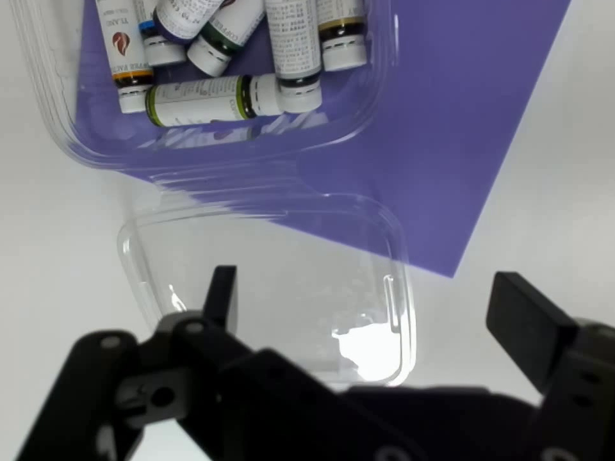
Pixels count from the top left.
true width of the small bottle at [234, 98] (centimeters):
2.3
